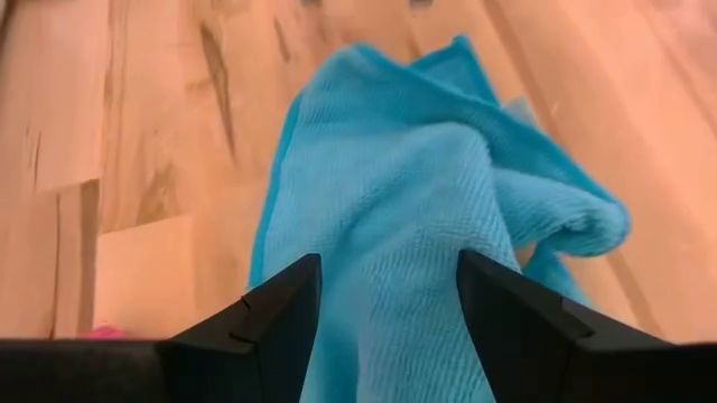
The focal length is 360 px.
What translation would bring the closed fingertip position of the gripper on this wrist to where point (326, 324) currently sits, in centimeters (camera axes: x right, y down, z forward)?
(-2.2, 2.0, 1.1)

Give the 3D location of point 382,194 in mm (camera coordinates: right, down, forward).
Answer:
(7, -4, 124)

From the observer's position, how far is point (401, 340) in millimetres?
105

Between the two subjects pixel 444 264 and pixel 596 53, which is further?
pixel 596 53

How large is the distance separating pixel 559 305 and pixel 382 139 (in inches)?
3.41

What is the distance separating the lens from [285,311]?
6.9 cm

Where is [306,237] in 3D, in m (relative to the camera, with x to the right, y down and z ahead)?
(-0.019, 0.011, 0.128)

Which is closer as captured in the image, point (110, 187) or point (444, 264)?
point (444, 264)

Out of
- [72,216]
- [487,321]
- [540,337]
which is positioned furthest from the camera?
[72,216]

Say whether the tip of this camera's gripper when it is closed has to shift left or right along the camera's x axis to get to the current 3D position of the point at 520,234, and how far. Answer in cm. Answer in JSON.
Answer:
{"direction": "right", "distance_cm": 4.1}

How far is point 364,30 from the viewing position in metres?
0.205

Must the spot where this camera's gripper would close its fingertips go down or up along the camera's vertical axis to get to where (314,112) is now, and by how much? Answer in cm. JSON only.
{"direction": "up", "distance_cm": 5.7}

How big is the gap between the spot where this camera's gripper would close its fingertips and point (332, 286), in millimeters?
25

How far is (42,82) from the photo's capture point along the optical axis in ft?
0.697

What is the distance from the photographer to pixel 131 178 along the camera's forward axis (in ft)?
0.600

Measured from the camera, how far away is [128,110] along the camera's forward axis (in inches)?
7.84

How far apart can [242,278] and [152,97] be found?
12.0 centimetres

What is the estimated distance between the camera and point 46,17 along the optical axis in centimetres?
23.3

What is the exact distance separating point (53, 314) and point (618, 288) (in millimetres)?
244

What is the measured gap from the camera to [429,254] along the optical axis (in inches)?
4.27

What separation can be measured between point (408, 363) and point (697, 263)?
0.134m

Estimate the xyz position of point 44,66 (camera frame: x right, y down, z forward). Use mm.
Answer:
(-192, -84, 217)

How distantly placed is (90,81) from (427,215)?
21.7cm

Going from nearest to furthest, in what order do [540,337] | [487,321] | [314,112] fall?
[540,337]
[487,321]
[314,112]

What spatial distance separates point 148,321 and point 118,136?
10.3cm

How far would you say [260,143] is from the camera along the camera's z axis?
184 mm
